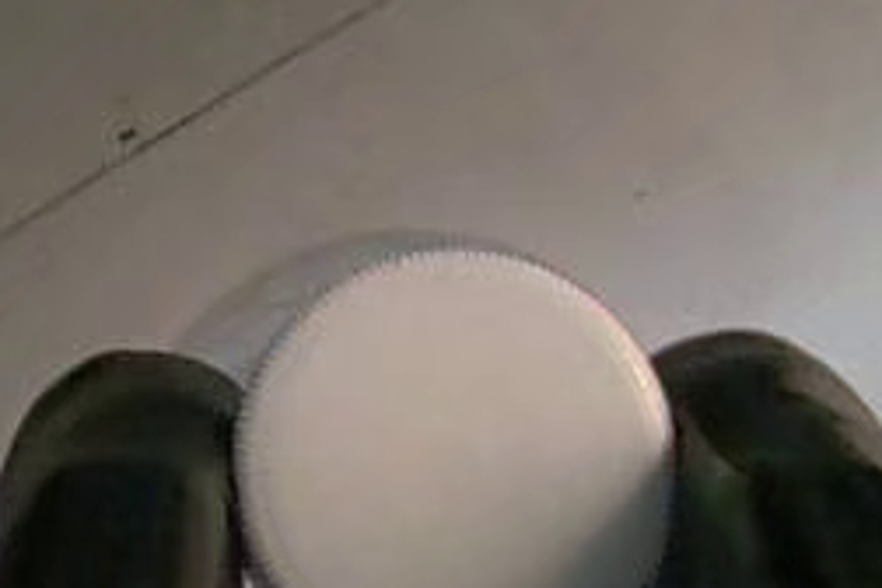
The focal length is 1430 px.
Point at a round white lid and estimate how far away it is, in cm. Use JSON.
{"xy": [453, 425], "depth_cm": 8.7}
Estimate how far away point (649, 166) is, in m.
0.624
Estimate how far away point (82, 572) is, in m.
0.071
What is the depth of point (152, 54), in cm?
63.7
